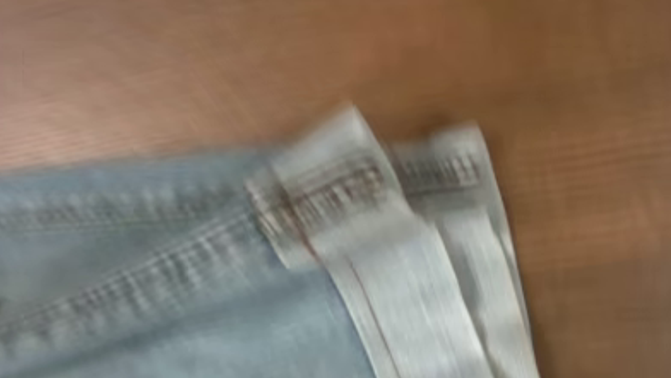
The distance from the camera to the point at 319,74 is 18.4 cm.
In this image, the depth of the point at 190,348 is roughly 19.3 cm.
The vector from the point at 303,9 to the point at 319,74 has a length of 2.2 cm.
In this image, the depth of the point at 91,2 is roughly 20.5 cm.
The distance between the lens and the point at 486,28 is 17.1 cm.
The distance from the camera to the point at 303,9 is 18.6 cm.
